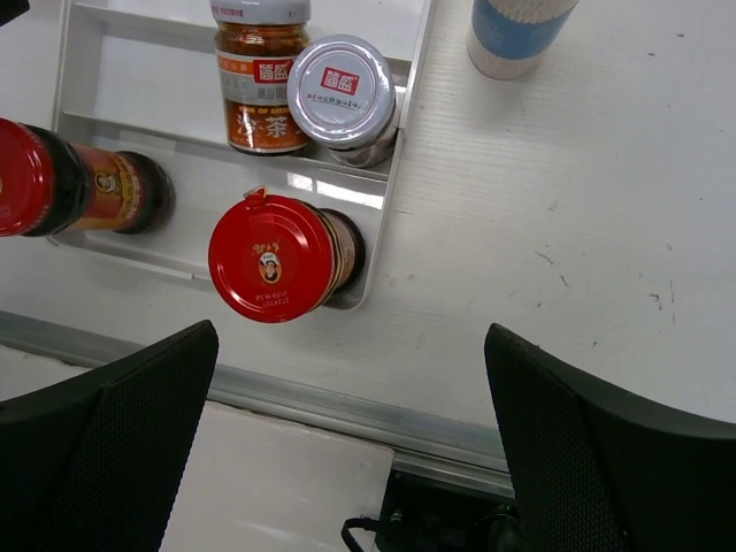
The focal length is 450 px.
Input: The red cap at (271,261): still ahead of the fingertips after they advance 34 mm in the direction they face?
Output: yes
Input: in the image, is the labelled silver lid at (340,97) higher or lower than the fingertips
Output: higher
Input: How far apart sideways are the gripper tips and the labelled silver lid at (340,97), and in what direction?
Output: 10 mm to the left
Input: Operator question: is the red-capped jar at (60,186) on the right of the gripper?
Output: no
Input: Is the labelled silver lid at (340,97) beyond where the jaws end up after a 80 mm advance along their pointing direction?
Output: yes
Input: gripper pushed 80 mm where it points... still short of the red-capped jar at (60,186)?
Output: yes
